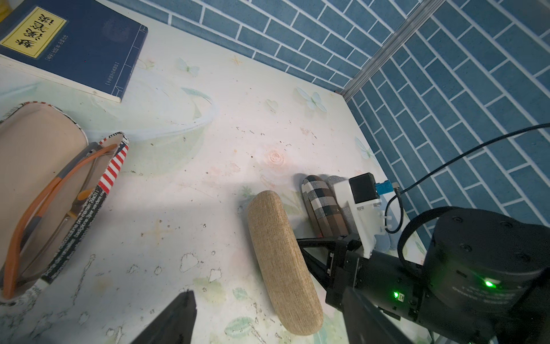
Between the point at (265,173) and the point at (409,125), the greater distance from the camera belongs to the point at (409,125).
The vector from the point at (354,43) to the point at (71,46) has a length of 688 mm.
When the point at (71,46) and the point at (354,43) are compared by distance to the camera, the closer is the point at (71,46).
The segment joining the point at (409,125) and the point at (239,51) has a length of 569 mm.
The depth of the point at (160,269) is 213 mm.
